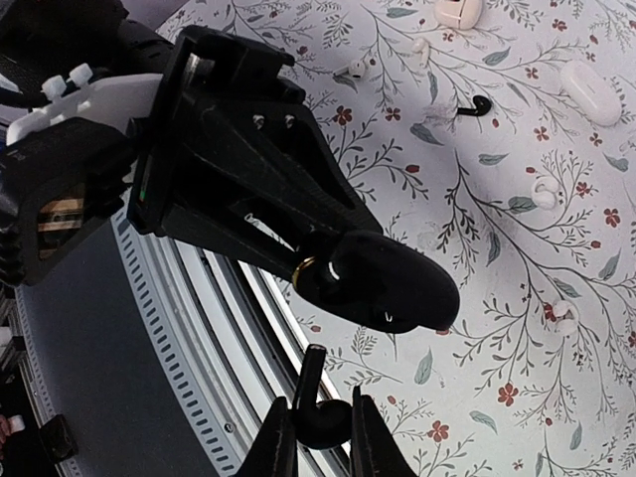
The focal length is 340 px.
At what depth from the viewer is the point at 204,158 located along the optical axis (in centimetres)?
11.2

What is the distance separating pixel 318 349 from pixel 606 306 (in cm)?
25.5

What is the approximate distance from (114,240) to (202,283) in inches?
6.22

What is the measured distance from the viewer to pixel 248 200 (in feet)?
0.506

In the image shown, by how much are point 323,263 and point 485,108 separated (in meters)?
0.227

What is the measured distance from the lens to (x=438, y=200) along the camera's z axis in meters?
0.260

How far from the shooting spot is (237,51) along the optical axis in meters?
0.116

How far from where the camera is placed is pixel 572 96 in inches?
8.63

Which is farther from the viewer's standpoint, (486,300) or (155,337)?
(155,337)

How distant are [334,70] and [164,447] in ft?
1.497

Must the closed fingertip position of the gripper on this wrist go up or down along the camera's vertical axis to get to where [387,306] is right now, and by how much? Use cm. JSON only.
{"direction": "up", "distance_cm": 3.2}

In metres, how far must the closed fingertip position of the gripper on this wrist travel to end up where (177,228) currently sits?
0.092

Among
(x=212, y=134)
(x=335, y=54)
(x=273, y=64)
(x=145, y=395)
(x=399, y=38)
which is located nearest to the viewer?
(x=212, y=134)

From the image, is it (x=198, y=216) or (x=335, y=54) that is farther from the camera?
(x=335, y=54)

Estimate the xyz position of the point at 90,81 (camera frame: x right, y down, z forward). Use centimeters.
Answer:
(-7.8, -5.3, 8.9)

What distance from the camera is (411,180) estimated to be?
0.269 metres

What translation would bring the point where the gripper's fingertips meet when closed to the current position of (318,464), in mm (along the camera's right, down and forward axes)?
(-2, 152, 164)

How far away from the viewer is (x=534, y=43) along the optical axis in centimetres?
24.3

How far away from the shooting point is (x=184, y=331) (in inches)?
12.68

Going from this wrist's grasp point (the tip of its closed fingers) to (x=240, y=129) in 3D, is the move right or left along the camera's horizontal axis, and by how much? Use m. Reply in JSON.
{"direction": "left", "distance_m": 0.028}

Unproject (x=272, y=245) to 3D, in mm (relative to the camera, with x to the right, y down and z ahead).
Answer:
(-18, 4, 132)

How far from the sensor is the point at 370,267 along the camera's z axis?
0.093 m

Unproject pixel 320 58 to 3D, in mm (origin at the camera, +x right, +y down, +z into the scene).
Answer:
(1, -182, 314)

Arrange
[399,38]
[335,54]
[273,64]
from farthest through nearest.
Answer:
[335,54]
[399,38]
[273,64]

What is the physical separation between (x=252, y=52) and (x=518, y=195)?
0.224 metres

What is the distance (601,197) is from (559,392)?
0.532ft

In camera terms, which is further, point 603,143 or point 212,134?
point 603,143
